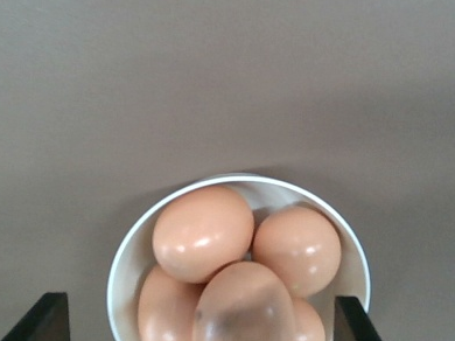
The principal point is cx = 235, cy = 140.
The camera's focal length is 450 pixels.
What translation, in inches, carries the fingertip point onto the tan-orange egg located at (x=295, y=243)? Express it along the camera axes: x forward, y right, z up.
(1.5, 1.5, 0.5)

